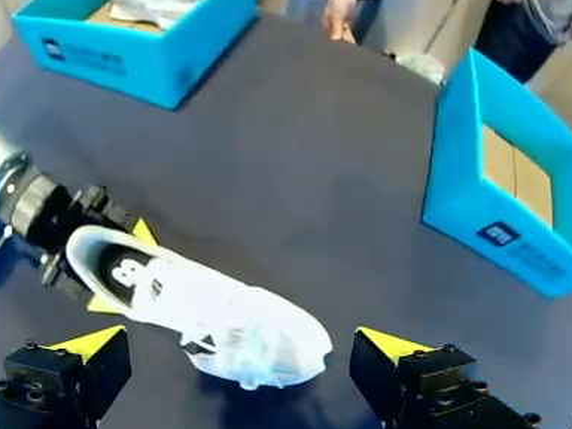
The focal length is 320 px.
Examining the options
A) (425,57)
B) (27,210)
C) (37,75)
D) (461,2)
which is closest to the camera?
(27,210)

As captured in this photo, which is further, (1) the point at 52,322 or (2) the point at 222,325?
(1) the point at 52,322

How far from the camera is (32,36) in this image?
35.4cm

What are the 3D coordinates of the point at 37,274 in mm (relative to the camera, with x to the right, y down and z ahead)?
(-328, 82, 317)

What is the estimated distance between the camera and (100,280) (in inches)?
11.04

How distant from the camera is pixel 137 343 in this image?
0.32 meters

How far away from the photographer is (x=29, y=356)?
6.2cm

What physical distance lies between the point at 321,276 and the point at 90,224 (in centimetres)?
28.2

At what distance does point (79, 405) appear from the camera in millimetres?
63

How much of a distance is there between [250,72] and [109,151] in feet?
0.87

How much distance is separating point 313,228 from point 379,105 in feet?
0.88

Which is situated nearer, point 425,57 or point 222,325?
point 222,325

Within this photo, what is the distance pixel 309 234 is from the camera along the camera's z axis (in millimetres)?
403

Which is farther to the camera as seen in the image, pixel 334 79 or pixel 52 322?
pixel 334 79

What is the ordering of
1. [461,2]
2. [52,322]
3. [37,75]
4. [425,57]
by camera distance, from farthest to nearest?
1. [425,57]
2. [461,2]
3. [37,75]
4. [52,322]

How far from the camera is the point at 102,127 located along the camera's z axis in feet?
1.35

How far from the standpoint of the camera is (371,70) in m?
0.55

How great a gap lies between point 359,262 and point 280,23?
493mm

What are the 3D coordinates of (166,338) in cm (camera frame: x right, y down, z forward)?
(-13.7, 14.6, 32.7)

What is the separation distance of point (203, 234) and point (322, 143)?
219 mm

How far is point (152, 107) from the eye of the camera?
17.22 inches

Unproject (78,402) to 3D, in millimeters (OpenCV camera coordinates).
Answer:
(-57, 54, 63)

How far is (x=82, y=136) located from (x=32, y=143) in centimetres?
10.3
